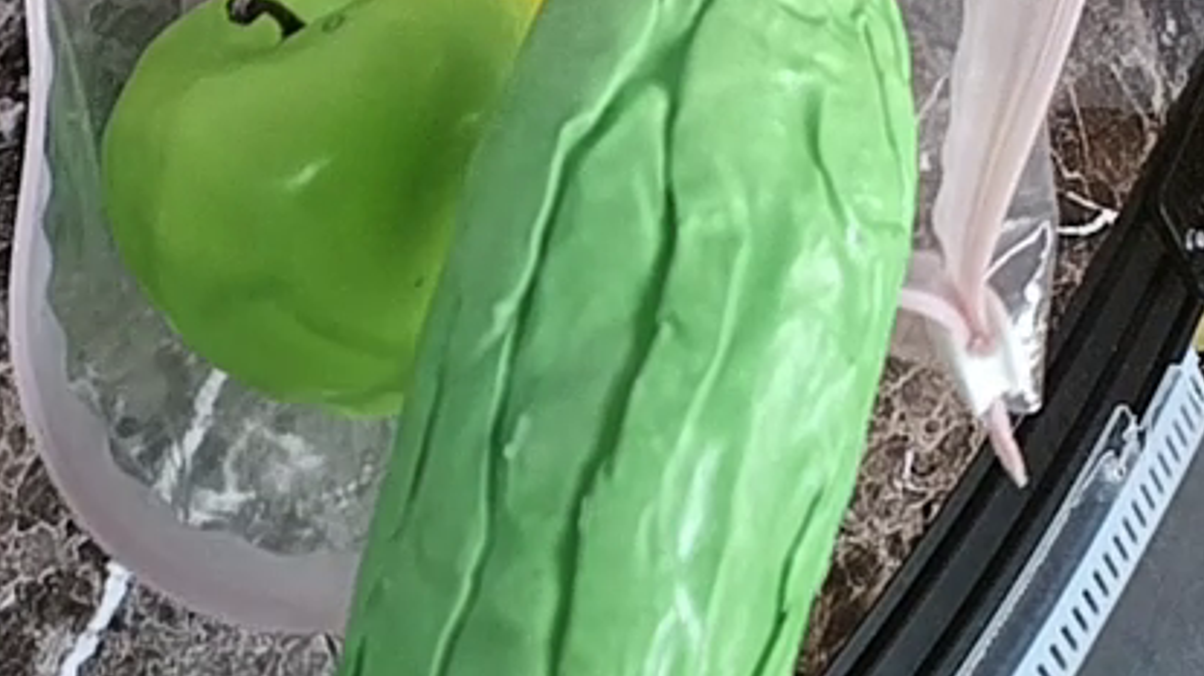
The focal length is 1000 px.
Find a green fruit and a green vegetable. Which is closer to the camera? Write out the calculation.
Green fruit: pixel (291, 129), depth ≈ 12.7 cm
Green vegetable: pixel (619, 477), depth ≈ 7.0 cm
Compare the depths: 7.0 < 12.7
Answer: green vegetable
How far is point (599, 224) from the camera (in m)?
0.073
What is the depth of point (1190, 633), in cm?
43.0
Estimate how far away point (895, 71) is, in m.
0.080
